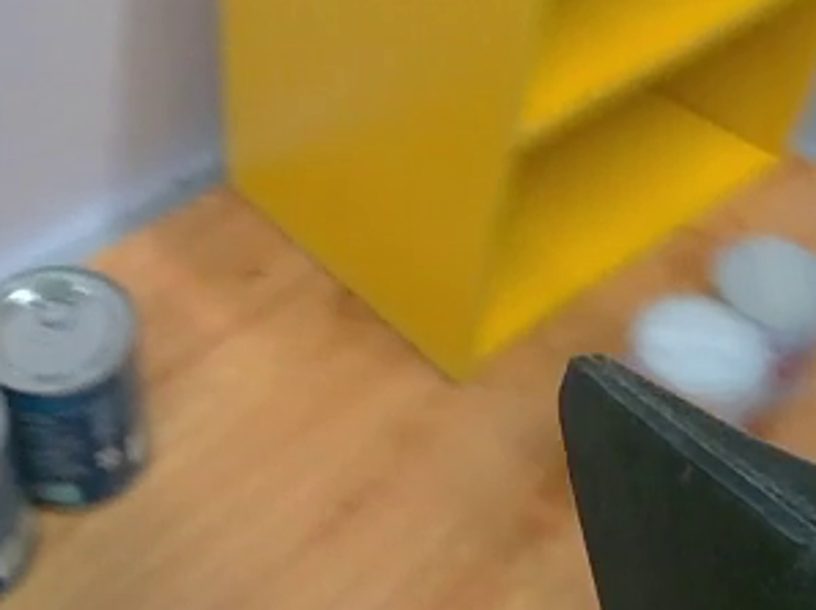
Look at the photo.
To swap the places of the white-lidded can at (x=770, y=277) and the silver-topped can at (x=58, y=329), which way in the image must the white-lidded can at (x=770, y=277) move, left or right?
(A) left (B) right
(A)
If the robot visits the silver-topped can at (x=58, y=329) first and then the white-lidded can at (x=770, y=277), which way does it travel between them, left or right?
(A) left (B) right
(B)
